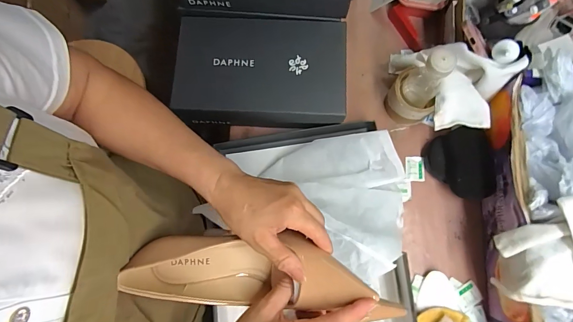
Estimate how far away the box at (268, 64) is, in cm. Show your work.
Endpoints: (174, 68), (346, 75)
Real span ≈ 31.7 cm
Span in the image = √((346 − 174)² + (75 − 68)²) = 172 px
Focal length ≈ 330 px
Distance = focal length × real span / span in the image = 330 × 31.7 / 172 = 60.8 cm
